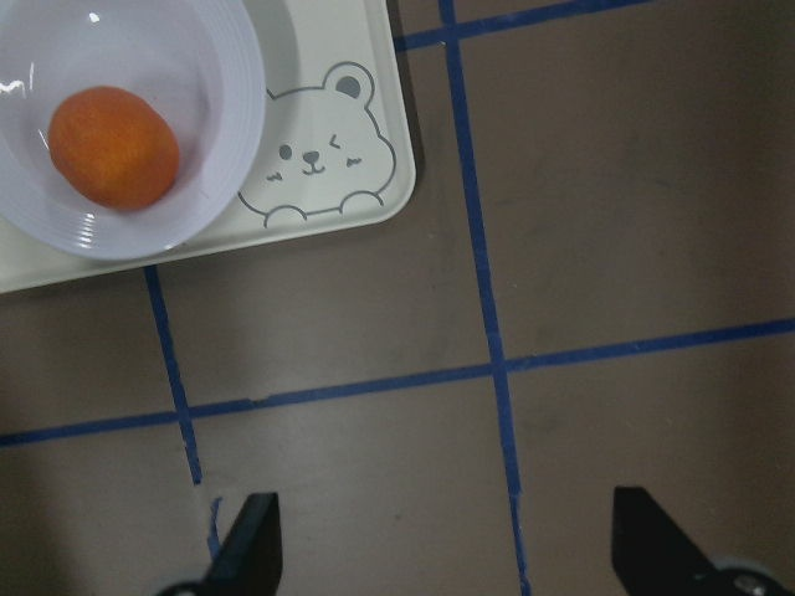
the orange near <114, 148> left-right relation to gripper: left
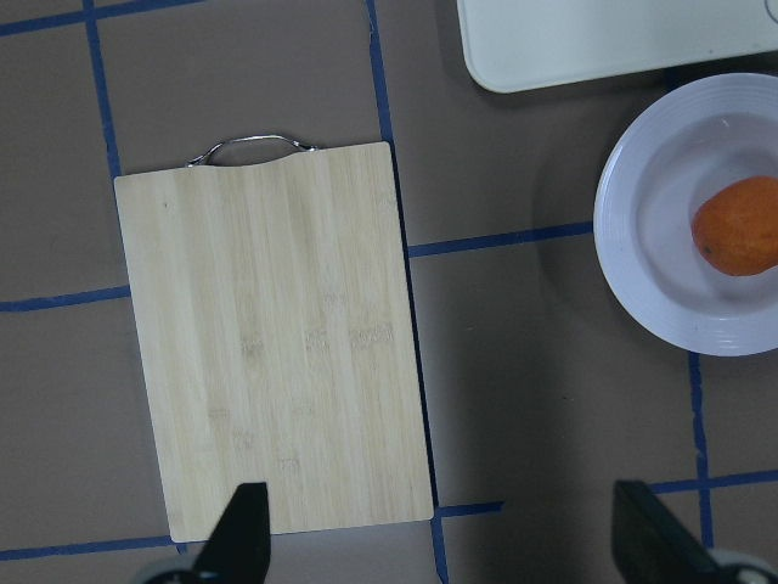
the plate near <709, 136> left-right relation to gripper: right
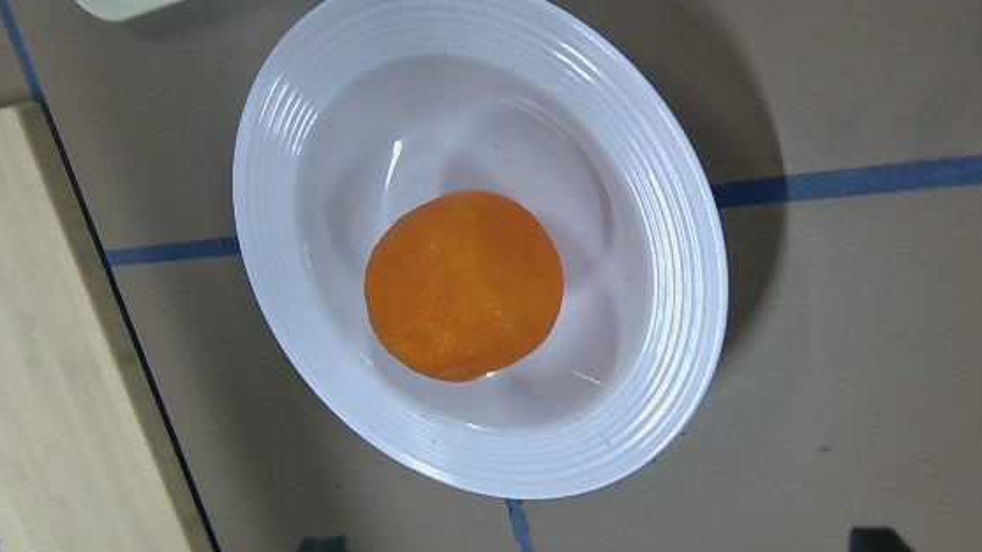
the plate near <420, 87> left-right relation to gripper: left
